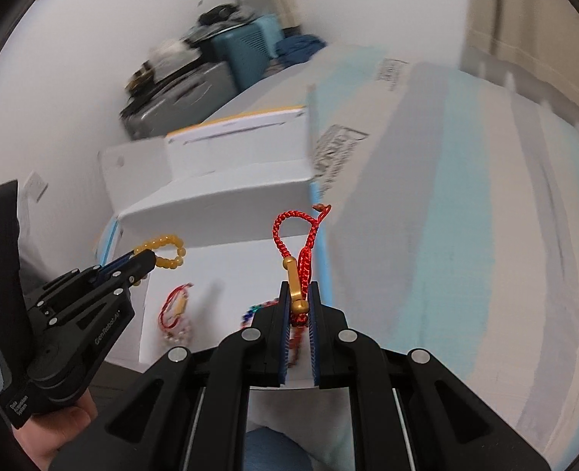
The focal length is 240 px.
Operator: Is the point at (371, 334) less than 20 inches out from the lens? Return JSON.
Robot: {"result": true}
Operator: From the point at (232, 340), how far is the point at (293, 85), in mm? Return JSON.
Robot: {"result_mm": 889}
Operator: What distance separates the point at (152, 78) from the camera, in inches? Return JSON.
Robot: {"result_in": 24.5}
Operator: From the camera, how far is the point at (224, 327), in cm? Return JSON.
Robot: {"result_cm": 32.5}
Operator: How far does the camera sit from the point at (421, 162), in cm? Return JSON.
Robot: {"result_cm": 43.9}
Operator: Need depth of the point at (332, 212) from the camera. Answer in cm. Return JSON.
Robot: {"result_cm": 40.1}
